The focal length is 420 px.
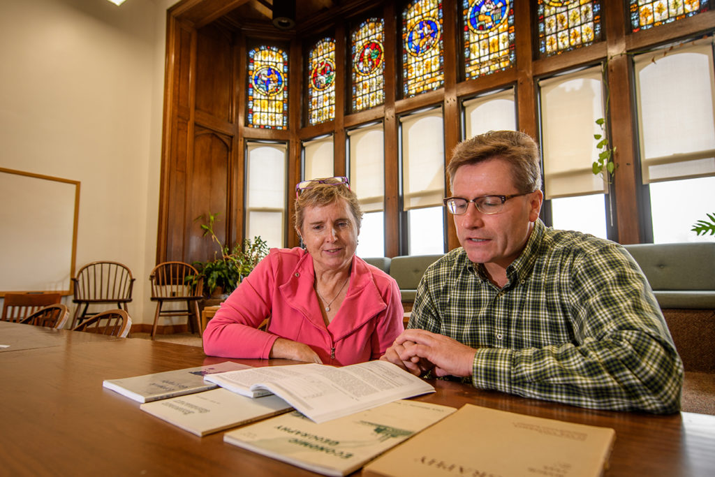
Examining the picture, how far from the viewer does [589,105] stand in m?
4.54

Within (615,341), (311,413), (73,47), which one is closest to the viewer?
(311,413)

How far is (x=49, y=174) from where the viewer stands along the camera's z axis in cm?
475

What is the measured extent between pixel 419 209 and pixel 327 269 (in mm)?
4282

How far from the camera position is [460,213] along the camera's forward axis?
1161 mm

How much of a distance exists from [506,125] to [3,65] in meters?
5.63

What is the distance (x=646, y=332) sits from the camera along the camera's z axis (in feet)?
2.46

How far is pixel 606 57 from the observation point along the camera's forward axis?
4.43 metres

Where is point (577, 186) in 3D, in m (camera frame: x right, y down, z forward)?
(2.38, -0.57, 4.55)

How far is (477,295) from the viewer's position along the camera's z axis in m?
1.19

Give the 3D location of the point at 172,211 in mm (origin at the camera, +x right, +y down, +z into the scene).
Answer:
(-2470, -355, 5625)

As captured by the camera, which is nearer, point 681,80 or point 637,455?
point 637,455

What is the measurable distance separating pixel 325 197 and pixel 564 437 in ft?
3.82

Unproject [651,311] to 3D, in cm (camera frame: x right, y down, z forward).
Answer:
(57, 14, 82)

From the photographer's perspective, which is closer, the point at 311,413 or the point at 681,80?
the point at 311,413

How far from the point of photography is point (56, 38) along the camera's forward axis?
493cm

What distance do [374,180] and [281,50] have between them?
285 cm

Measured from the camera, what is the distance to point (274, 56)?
22.7 feet

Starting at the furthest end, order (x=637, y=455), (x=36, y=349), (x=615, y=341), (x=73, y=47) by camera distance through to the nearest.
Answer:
(x=73, y=47), (x=36, y=349), (x=615, y=341), (x=637, y=455)

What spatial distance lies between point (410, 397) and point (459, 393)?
0.34ft

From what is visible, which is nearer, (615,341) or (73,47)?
(615,341)

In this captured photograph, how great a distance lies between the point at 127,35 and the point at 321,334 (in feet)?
19.7

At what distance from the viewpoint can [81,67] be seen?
5.12 metres
